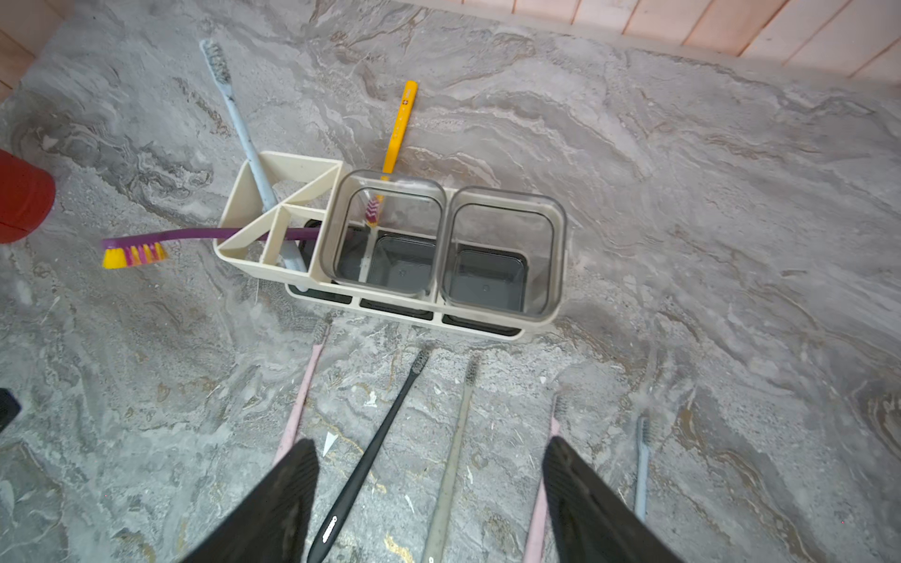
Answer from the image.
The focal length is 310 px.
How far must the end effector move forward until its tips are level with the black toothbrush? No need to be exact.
approx. 91 mm
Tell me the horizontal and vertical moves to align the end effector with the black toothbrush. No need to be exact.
left 79 mm, down 192 mm
